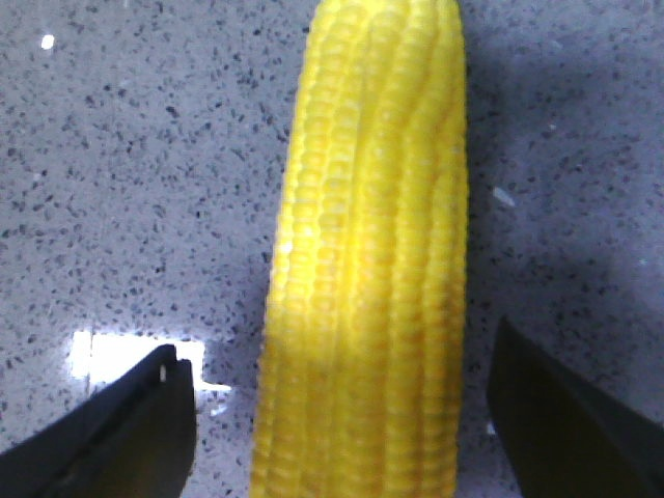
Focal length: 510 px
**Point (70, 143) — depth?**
~6.5 inches

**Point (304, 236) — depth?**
~4.7 inches

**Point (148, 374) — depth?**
~3.8 inches

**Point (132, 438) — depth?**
~3.4 inches

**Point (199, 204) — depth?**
~6.4 inches

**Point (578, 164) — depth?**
~6.2 inches

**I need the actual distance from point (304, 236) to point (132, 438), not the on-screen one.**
~2.2 inches

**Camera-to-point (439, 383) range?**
~4.6 inches

